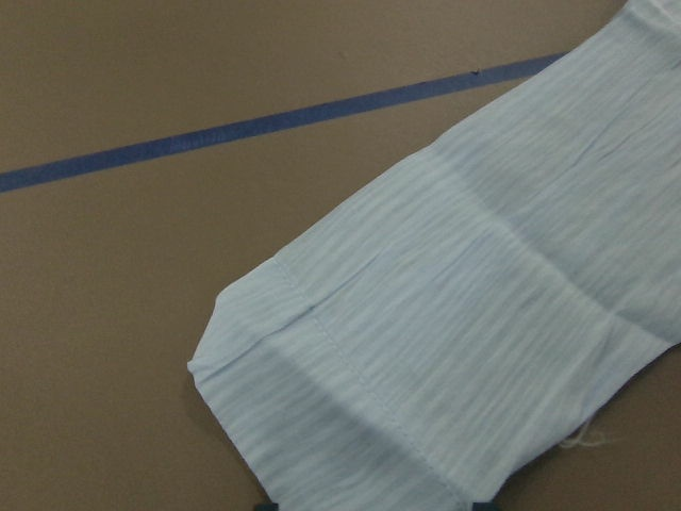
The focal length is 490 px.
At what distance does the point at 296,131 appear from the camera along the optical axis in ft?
0.737

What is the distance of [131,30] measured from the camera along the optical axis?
0.247 meters

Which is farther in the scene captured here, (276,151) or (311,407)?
(276,151)

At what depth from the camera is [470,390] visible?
0.177 metres

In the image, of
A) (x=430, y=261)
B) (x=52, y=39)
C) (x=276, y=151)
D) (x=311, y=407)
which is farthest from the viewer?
(x=52, y=39)

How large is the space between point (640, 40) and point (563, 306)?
0.164m

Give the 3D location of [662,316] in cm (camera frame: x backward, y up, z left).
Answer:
(-19.1, -2.3, -12.5)

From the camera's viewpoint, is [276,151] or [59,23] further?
[59,23]

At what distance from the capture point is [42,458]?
165 millimetres

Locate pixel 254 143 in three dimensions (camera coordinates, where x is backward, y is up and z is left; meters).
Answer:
(-0.221, 0.052, 0.039)

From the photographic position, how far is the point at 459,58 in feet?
0.815

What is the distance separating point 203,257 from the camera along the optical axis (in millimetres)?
198

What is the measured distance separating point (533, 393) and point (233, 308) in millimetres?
114

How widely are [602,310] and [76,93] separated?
0.810 feet

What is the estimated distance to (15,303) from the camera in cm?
18.6

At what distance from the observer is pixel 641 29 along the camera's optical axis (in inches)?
10.24

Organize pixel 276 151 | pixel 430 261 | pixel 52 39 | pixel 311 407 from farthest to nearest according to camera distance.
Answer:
pixel 52 39 → pixel 276 151 → pixel 430 261 → pixel 311 407

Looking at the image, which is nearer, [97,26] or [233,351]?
[233,351]

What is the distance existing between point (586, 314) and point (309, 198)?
0.393ft

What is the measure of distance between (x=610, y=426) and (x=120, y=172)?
0.217m

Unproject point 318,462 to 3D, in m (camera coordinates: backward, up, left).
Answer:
(-0.166, -0.068, 0.008)

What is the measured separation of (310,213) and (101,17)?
156mm

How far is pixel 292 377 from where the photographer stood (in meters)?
0.176
